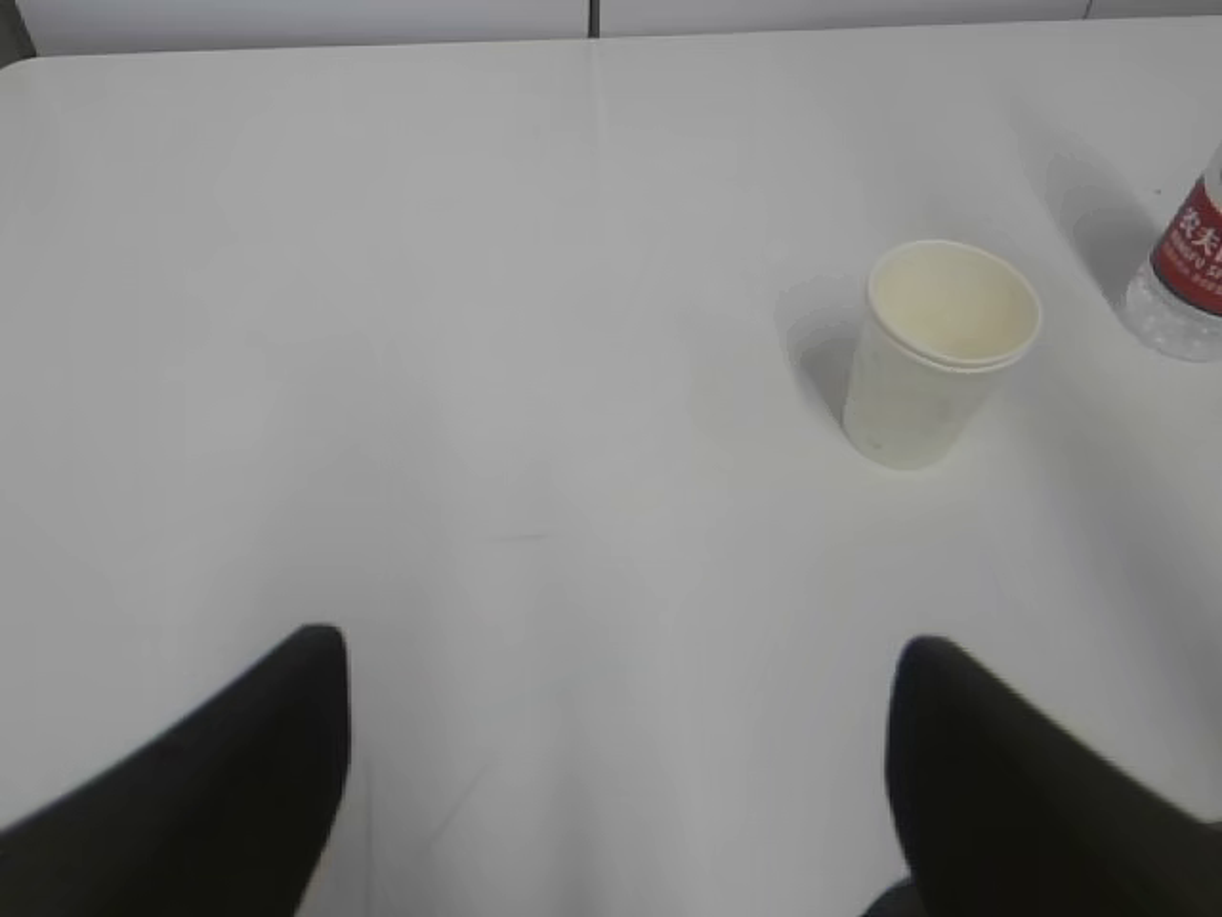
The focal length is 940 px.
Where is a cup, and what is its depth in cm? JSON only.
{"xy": [951, 319], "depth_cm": 40.1}
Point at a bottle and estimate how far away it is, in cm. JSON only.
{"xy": [1173, 300], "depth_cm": 46.4}
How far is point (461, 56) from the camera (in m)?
0.660
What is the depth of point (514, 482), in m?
0.422
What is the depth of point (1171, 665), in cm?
36.8
